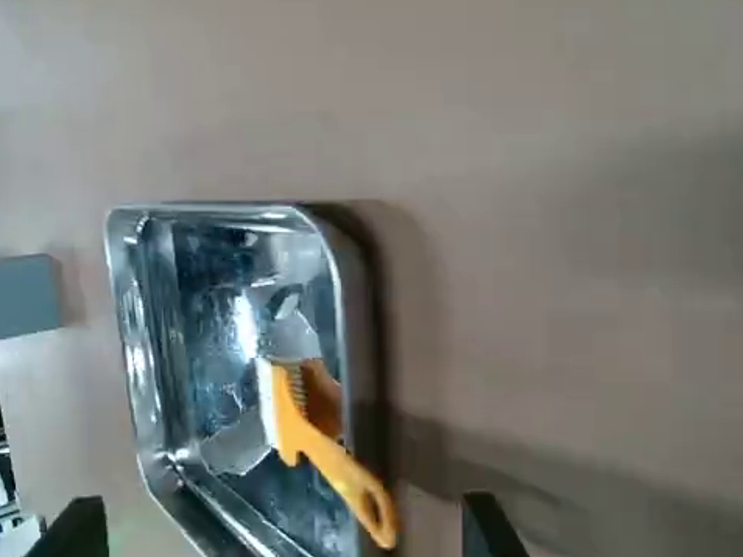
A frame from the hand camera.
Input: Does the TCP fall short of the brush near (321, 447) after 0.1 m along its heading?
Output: No.
